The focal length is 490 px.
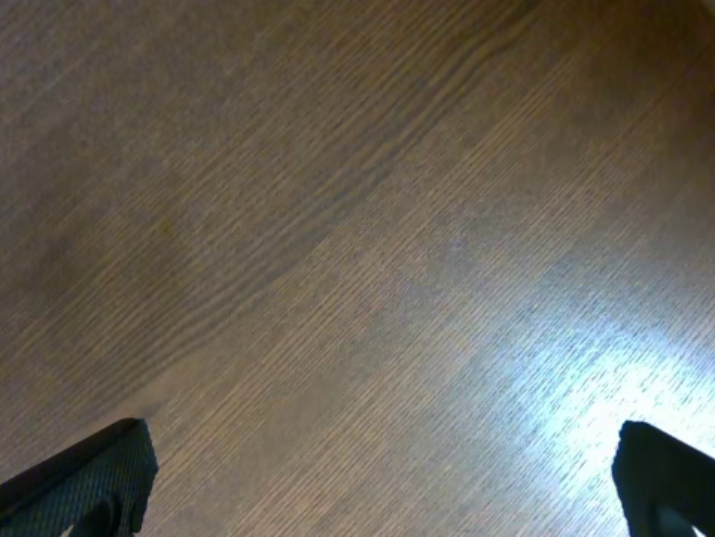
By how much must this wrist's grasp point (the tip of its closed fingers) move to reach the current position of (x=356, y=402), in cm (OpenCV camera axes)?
(-0.4, 3.4, 15.4)

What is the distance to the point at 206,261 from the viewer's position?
0.808ft

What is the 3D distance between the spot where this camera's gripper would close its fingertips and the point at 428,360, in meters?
0.161

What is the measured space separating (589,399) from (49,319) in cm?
28.0

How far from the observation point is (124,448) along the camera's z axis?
0.087 meters

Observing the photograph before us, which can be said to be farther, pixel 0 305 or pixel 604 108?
pixel 604 108

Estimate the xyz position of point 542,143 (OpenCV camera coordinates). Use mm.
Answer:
(103, -69, 262)

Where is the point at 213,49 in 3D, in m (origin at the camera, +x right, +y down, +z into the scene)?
(-0.074, -0.113, 0.251)

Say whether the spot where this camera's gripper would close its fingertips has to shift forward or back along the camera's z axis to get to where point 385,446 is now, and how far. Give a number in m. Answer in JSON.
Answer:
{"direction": "forward", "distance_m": 0.154}

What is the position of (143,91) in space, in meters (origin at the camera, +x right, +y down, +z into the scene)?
(-0.108, -0.089, 0.248)

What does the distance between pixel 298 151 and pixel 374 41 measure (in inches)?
2.87

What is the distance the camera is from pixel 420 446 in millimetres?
250

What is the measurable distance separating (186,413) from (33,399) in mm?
72

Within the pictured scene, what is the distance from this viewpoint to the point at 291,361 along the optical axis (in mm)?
247

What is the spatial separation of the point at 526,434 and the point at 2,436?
0.853 feet

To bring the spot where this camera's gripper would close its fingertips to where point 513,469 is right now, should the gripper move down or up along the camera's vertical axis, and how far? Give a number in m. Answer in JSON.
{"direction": "down", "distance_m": 0.072}

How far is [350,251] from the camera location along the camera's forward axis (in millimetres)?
252

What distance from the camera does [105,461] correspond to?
81 mm

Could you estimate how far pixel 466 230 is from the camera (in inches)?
10.10

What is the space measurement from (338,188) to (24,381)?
179 millimetres

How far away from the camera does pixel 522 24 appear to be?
0.264 m

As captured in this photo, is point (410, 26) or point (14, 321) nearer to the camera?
point (14, 321)

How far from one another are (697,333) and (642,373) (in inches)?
1.62

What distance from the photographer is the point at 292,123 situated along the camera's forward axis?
252mm
